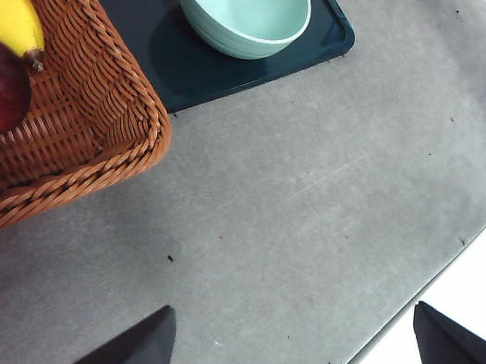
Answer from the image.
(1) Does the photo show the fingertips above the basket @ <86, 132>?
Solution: No.
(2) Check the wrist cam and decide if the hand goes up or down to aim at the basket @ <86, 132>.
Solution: Up.
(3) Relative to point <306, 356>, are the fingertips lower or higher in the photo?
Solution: Higher.
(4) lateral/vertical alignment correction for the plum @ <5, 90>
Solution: 16.8 centimeters to the left, 5.4 centimeters up.
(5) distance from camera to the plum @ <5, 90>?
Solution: 24.1 centimeters.
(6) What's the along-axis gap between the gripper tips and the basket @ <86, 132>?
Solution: 20.1 centimeters.
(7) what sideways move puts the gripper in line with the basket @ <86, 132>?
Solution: 15.3 centimeters to the left.
